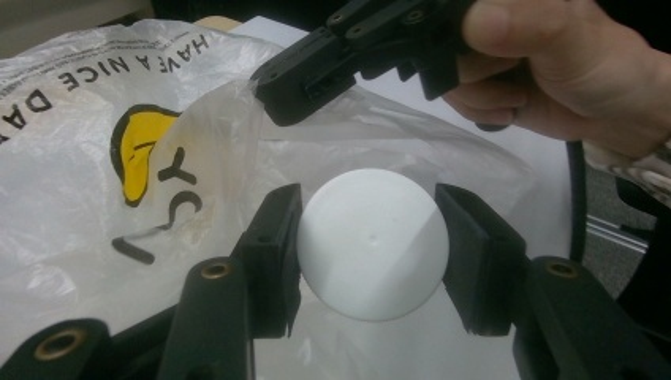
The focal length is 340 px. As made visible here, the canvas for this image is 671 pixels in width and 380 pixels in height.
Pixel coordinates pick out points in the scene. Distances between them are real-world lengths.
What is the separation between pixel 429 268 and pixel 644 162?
0.212 m

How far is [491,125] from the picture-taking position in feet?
0.690

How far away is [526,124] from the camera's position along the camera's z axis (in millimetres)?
209

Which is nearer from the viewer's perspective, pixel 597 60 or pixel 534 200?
pixel 597 60

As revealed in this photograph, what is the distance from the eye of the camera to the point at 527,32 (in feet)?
0.424

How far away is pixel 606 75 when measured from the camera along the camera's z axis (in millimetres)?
154

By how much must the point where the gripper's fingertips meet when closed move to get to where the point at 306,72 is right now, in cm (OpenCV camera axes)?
(-2.1, -5.5, 2.3)

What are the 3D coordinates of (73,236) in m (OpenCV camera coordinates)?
(-0.174, 0.031, 0.226)

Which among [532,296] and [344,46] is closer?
[532,296]

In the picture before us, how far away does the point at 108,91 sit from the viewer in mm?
248

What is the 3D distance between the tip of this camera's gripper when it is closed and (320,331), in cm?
14.6

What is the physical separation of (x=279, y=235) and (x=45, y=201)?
23.7 centimetres

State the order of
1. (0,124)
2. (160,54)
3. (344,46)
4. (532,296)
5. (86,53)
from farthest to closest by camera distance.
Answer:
(160,54), (86,53), (0,124), (344,46), (532,296)

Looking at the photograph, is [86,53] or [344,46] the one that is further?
[86,53]

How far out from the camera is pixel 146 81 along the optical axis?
282 mm

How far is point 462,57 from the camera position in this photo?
0.506 feet

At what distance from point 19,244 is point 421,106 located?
1.233 feet

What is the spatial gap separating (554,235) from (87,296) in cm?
35.8

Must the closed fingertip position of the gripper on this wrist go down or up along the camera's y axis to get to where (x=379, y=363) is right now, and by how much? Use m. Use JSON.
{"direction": "down", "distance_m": 0.103}

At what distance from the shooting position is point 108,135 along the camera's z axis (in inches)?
9.46

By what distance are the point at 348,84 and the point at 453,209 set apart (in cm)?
8.0

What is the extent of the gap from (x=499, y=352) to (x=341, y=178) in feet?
0.700

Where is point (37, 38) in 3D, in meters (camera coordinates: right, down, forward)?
(-1.111, -0.563, 1.270)

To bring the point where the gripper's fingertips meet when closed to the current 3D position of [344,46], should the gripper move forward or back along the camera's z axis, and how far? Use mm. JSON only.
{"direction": "forward", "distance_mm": 26}

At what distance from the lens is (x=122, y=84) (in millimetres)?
260

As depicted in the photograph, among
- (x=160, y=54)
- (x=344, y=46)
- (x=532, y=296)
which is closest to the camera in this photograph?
(x=532, y=296)

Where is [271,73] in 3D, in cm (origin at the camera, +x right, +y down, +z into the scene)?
(-2.6, -4.7, 13.9)
